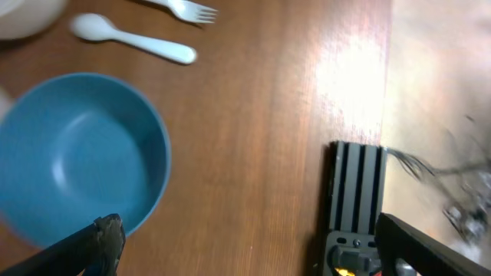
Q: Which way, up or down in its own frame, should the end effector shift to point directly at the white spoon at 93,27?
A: up
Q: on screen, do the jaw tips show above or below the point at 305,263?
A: above
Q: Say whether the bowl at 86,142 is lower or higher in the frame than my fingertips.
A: higher
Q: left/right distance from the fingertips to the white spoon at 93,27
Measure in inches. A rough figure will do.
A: left 7 in
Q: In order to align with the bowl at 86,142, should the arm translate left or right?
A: left
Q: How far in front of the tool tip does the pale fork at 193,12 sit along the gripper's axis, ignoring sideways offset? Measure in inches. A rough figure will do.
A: 11 in
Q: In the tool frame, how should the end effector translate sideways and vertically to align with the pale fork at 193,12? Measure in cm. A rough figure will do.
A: left 6 cm and up 8 cm
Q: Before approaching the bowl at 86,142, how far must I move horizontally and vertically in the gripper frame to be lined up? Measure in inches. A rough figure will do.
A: left 7 in and down 2 in
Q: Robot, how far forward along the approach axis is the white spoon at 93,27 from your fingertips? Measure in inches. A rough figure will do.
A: 10 in
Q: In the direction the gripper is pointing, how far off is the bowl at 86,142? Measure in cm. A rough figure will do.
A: 19 cm
